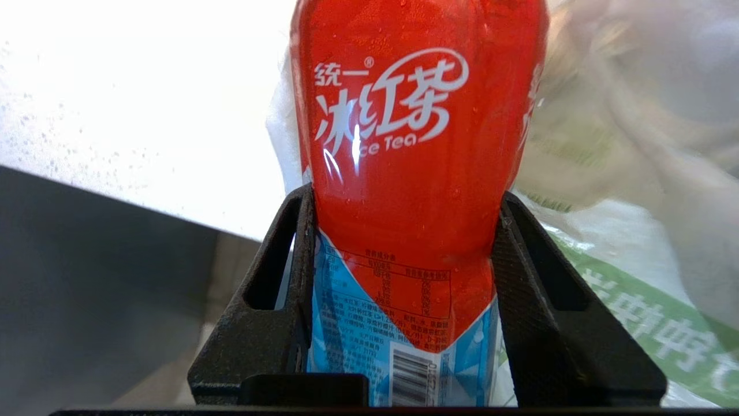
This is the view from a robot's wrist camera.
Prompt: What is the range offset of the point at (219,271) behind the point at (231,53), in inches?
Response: 37.9 inches

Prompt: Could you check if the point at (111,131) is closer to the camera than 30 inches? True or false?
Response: true

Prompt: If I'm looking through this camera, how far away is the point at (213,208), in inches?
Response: 11.8 inches

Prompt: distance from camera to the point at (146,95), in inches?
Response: 12.1 inches

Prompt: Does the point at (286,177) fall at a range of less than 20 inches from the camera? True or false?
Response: true

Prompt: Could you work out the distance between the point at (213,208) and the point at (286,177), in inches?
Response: 2.6 inches

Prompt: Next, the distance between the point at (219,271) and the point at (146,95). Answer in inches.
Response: 41.1 inches

